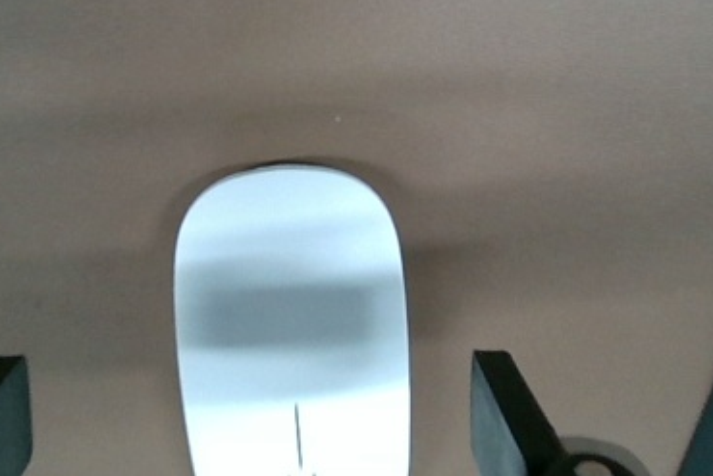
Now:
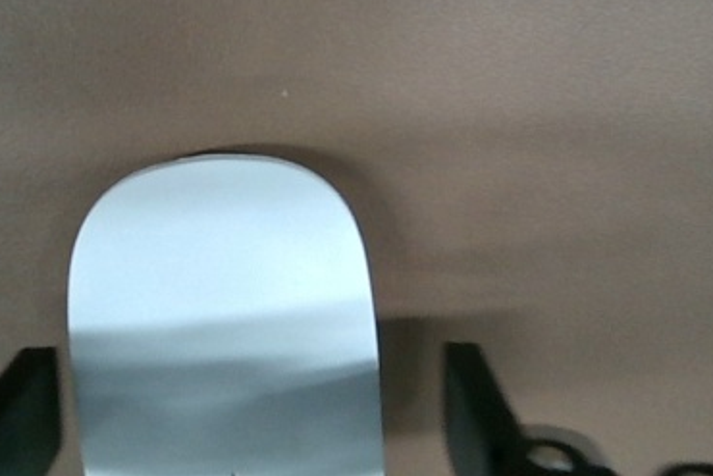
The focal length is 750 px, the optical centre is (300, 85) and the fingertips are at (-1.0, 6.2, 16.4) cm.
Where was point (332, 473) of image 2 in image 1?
[368, 357]
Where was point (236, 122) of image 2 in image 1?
[298, 137]
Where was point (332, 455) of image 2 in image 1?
[368, 346]
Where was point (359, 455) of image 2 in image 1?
[389, 349]
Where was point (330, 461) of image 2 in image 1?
[366, 350]
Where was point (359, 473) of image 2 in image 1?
[389, 359]
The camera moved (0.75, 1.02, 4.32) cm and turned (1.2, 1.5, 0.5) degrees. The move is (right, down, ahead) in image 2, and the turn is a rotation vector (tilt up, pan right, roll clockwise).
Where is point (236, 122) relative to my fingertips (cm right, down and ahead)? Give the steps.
Match in image 1: (298, 137)
Lens distortion: small
Corrected for the turn = (298, 137) rotated by (-1.2, -1.5, -0.5) degrees = (279, 153)
Parallax in x = 279 − 236 = 43 px
Pixels from centre = 279 − 300 = -21 px
Depth = (focal length × move right − pixels from centre × move ahead) ÷ parallax = (750 × 0.75 − (-21) × 4.32) ÷ 43 = (562.5 − (-90.72)) ÷ 43 = 653.22 ÷ 43 = 15.2 cm
Right of the camera = (x − centre x) × depth ÷ focal length = (236 − 300) × 15.2 ÷ 750 = -1.3 cm
Down from the camera = (y − centre y) × depth ÷ focal length = (122 − 85) × 15.2 ÷ 750 = 0.7 cm
From the fingertips = (right, down, depth) − fingertips = (-1.3, 0.7, 15.2) − (-1.0, 6.2, 16.4) = (-0.3, -5.5, -1.2) cm
Between the fingers? no
